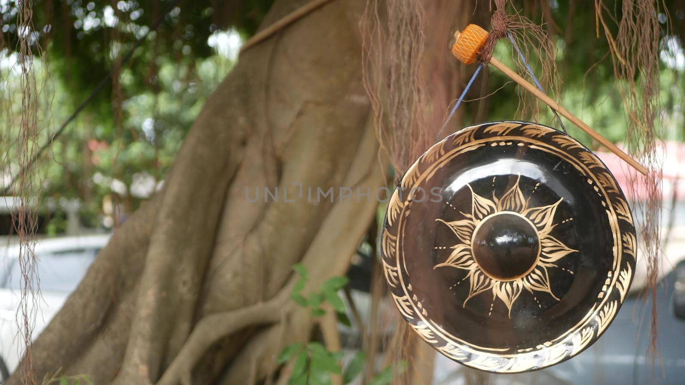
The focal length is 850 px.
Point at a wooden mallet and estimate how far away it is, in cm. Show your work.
Location: (470, 54)
Opposite edges: (455, 32), (647, 173)
Apparent size = √((647 - 455)² + (173 - 32)²) = 238 px
Actual size ≈ 28.5 cm
Depth = focal length × actual size / apparent size = 850 × 28.5 / 238 = 101.8 cm
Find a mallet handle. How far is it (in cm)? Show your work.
Location: (568, 115)
Opposite edges: (491, 59), (646, 173)
Apparent size = √((646 - 491)² + (173 - 59)²) = 192 px
Actual size ≈ 22.4 cm
Depth = focal length × actual size / apparent size = 850 × 22.4 / 192 = 99.2 cm
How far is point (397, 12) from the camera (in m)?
1.11
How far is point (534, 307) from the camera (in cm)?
101.4
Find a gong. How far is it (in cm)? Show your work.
Location: (509, 247)
Opposite edges: (385, 214), (630, 279)
Apparent size = √((630 - 385)² + (279 - 214)²) = 253 px
Actual size ≈ 30.2 cm
Depth = focal length × actual size / apparent size = 850 × 30.2 / 253 = 101.5 cm
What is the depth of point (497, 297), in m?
1.02
